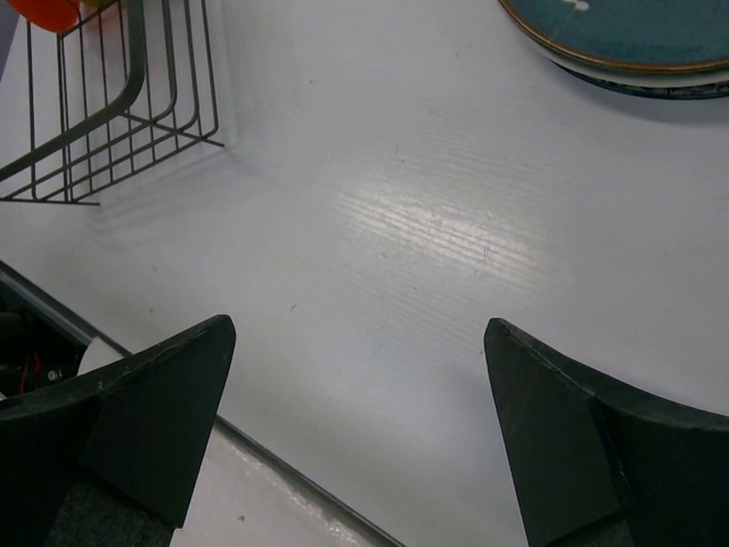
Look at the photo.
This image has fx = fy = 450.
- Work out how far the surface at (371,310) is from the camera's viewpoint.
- 0.313 meters
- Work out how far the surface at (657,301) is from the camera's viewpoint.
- 0.239 meters
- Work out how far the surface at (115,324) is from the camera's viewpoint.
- 0.434 meters
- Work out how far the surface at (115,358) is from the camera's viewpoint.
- 0.420 meters
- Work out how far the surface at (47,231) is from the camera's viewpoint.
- 0.504 meters
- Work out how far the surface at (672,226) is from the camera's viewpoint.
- 0.239 meters
